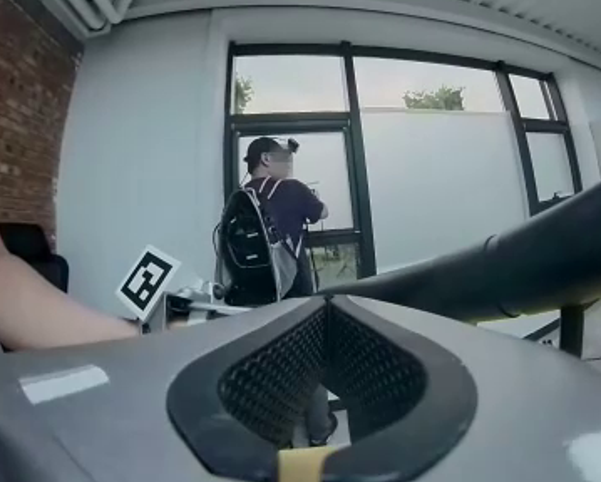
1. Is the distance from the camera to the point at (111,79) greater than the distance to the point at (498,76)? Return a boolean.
false
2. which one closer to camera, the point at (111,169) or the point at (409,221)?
point at (111,169)
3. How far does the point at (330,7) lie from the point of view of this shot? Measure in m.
1.34
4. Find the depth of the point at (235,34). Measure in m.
1.50
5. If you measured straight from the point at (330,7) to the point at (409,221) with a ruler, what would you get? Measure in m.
1.76
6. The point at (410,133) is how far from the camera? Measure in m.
1.77
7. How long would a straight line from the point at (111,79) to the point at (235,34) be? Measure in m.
0.99
